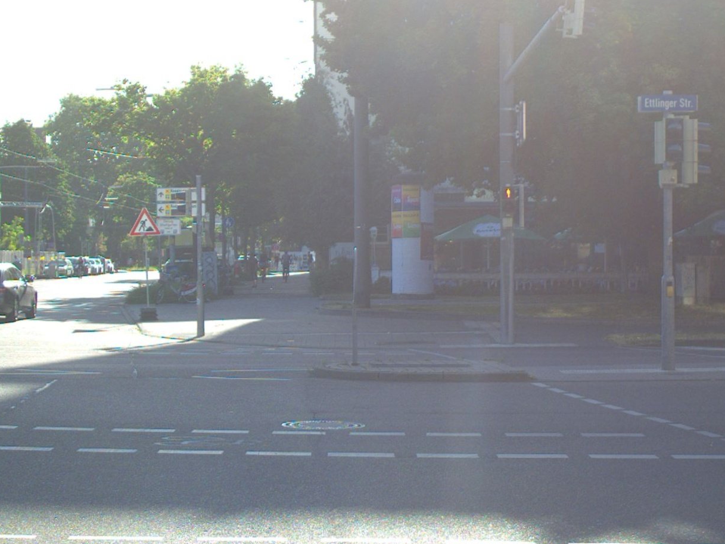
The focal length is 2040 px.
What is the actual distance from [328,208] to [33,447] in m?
55.9

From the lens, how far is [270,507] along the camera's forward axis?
13051 mm

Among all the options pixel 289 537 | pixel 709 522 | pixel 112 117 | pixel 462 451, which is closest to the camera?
pixel 289 537

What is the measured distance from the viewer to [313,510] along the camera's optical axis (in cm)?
1286

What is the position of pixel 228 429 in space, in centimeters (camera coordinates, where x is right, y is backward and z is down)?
(-121, -1843, 142)

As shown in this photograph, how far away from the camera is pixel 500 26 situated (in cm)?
4471

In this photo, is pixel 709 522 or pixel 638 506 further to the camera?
pixel 638 506

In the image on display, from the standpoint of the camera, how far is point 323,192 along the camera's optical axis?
7348 centimetres

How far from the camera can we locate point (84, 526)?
12.0m

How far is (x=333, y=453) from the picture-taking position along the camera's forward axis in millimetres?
16612

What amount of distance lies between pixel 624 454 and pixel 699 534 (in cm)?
460

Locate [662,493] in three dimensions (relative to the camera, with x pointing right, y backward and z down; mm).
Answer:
(2084, -14212, 1530)

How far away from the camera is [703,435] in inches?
720

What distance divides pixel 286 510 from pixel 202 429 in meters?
5.65

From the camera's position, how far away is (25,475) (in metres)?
14.7

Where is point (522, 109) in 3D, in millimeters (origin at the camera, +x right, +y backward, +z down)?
(3169, -40659, -3203)

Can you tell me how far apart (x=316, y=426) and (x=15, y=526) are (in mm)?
7019

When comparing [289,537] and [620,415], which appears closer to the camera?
[289,537]

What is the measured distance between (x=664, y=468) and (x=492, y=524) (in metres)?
3.70

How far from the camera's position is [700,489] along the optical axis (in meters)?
14.5

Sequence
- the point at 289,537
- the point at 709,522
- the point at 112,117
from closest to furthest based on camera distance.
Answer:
the point at 289,537
the point at 709,522
the point at 112,117

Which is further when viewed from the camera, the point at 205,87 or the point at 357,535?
the point at 205,87

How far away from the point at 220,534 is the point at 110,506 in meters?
1.41
